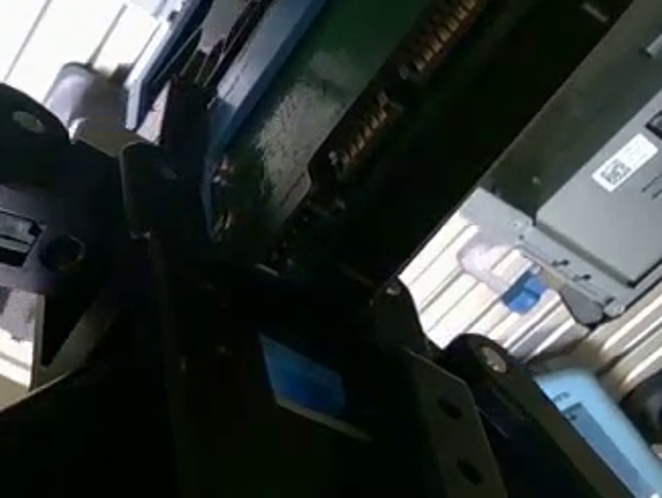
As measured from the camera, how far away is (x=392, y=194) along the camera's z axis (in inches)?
4.12

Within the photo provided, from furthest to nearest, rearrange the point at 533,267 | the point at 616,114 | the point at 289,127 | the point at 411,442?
the point at 533,267 > the point at 616,114 > the point at 289,127 > the point at 411,442

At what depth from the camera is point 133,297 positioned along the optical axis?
8.8 centimetres

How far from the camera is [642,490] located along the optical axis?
2.339 ft

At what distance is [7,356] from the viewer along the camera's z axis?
602 mm

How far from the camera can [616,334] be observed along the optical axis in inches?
25.39

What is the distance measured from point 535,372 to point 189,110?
0.543 metres

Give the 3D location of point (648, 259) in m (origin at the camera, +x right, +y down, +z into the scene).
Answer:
(0.143, 0.004, 0.390)

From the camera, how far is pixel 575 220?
37.2 centimetres

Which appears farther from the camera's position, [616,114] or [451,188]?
[616,114]

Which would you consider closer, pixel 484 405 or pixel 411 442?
pixel 411 442

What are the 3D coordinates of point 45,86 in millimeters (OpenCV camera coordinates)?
(-179, -102, 481)

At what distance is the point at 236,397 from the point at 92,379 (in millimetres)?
15

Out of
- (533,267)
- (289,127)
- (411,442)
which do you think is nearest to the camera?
(411,442)

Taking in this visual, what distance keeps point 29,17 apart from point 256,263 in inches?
16.17

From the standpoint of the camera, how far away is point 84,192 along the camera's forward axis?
99 millimetres

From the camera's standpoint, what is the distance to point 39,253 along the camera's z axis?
9.8cm

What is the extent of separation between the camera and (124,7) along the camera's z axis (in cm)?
45.8

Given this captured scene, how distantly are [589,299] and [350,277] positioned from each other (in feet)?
1.057

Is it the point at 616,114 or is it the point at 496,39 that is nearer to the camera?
the point at 496,39

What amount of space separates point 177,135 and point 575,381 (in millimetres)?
547

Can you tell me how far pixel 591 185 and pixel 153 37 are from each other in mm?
263

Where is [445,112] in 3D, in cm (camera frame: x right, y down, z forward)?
(1.4, -1.7, 9.9)
